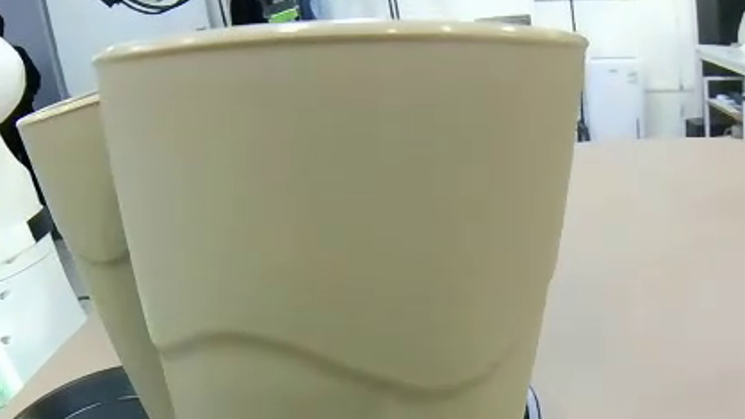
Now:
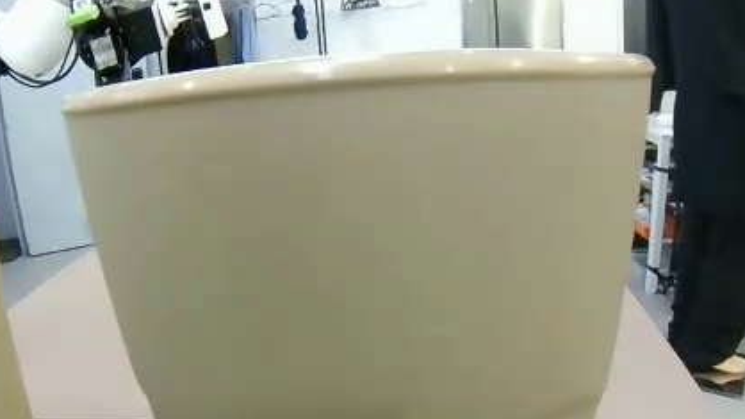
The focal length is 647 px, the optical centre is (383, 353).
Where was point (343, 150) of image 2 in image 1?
moved
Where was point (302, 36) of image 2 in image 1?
out of view
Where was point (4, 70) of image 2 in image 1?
out of view
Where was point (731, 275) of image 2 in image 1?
out of view
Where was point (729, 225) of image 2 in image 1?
out of view
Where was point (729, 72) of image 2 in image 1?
out of view
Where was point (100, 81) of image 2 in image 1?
out of view
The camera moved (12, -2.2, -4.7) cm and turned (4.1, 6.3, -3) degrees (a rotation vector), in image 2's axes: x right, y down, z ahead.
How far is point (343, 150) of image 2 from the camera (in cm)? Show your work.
Match in image 1: it moved, so can't triangulate
Estimated depth ≈ 5.7 cm
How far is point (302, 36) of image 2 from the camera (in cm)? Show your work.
Match in image 1: out of view, so can't triangulate
Estimated depth ≈ 337.9 cm
